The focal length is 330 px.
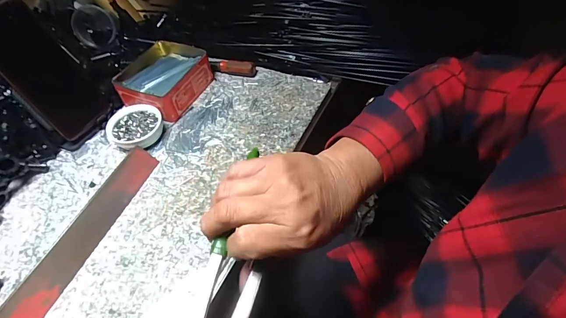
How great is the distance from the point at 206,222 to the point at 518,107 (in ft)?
0.842

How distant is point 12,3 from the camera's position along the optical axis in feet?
1.247

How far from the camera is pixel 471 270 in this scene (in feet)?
0.775

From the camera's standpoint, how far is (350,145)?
0.285 m

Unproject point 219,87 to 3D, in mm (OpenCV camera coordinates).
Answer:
(-103, -115, 533)

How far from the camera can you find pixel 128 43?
58.4 centimetres

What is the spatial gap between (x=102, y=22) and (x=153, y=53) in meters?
0.174

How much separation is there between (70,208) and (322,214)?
1.099ft

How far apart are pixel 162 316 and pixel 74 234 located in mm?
135

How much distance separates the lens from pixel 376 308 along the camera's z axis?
43.0 cm

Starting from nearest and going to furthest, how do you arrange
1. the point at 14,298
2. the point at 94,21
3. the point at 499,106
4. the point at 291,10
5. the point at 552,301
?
the point at 552,301
the point at 499,106
the point at 14,298
the point at 291,10
the point at 94,21

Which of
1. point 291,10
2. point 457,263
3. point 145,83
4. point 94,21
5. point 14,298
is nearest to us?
point 457,263

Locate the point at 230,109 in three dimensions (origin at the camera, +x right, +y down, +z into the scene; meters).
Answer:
(-0.079, -0.075, 0.497)

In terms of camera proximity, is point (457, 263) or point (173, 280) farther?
point (173, 280)

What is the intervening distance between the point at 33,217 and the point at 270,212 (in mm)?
345

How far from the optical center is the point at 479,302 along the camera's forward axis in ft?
0.734

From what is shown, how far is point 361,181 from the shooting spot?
26.9 cm

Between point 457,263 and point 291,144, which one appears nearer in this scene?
point 457,263

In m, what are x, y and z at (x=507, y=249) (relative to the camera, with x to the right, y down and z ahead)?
(0.149, 0.059, 0.217)

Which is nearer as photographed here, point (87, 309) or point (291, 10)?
point (87, 309)

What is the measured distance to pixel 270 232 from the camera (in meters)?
0.211

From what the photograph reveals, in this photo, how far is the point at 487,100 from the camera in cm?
28.9

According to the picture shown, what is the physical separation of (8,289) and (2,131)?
199 mm
